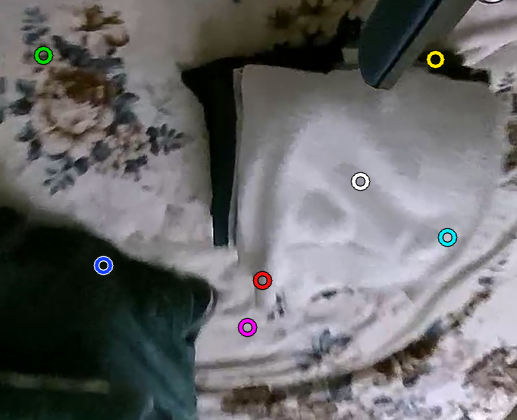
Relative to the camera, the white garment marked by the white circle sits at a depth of 40.9 cm.
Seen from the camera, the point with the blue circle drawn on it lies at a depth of 52.6 cm.
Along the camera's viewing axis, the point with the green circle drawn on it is 41.3 cm out.
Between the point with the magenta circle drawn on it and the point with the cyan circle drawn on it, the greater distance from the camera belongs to the point with the magenta circle drawn on it.
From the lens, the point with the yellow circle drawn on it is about 44.6 cm away.
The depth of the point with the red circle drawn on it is 45.9 cm.
